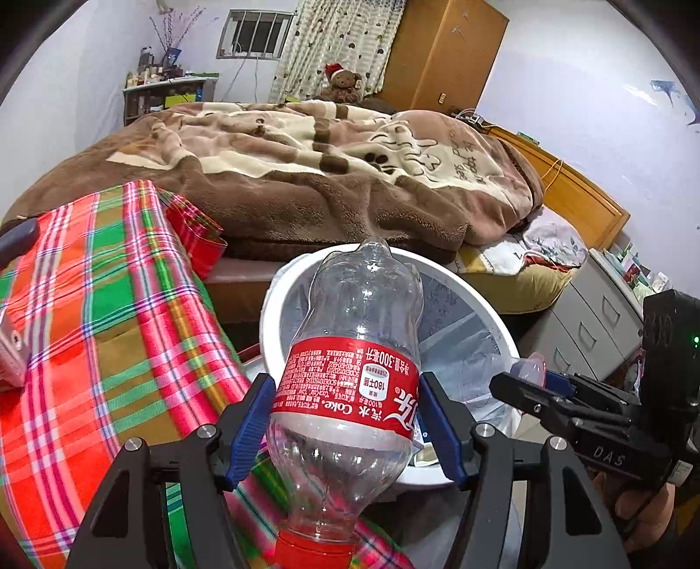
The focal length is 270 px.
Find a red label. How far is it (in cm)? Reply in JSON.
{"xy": [363, 382], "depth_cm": 8.7}
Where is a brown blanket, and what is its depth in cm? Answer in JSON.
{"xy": [292, 178], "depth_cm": 48.3}
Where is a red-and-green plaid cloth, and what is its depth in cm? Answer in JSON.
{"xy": [117, 269], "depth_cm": 18.1}
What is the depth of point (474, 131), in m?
0.78
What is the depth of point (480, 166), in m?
0.78
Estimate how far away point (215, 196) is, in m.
0.37
